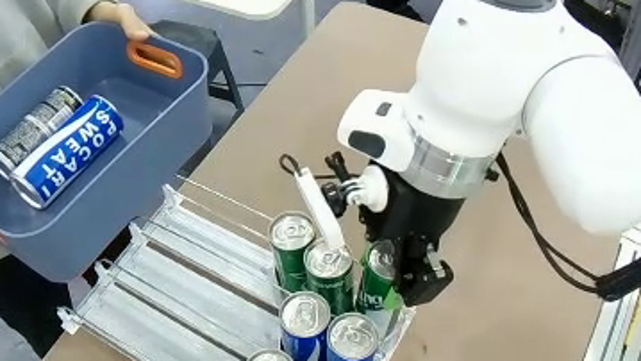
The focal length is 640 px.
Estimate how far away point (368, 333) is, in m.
0.625
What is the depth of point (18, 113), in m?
0.689
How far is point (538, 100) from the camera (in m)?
0.415
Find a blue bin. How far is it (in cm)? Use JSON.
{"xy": [154, 83], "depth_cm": 75.6}
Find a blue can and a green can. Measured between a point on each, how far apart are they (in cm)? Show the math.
Blue can: at (47, 172), depth ≈ 64.4 cm
Green can: at (324, 279), depth ≈ 66.6 cm
Offset in the image plane ≈ 31.0 cm
Depth offset = 66.6 - 64.4 = 2.2 cm
Total distance = √(offset in the image plane² + depth offset²) = √(31.0² + 2.2²) = 31.1 cm
